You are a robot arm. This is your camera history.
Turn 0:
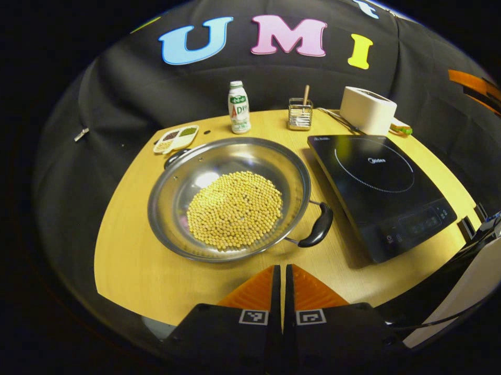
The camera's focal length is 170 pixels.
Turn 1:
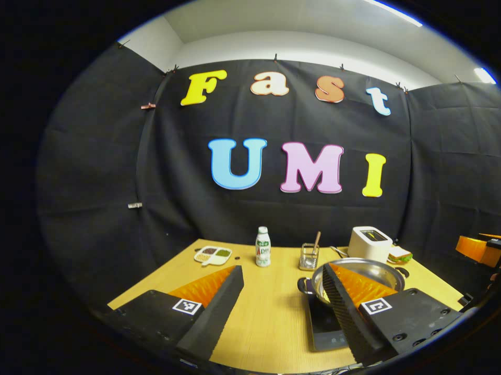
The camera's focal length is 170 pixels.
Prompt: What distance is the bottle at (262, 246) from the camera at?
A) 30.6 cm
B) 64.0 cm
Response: B

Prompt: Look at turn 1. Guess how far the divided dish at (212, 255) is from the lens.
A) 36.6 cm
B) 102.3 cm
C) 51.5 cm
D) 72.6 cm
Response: D

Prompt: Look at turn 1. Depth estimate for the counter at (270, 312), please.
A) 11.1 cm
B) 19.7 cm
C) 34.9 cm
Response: C

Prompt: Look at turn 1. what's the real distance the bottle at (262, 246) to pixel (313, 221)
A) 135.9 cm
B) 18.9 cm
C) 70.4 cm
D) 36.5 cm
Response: D

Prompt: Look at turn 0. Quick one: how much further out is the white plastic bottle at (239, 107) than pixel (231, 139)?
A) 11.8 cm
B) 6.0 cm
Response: A

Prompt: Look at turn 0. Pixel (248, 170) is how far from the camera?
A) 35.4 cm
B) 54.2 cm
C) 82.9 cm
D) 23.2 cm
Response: A

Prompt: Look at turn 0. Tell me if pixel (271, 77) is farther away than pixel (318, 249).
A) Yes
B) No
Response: A

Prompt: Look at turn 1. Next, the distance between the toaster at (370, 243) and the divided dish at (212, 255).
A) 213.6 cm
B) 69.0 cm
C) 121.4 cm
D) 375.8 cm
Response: B

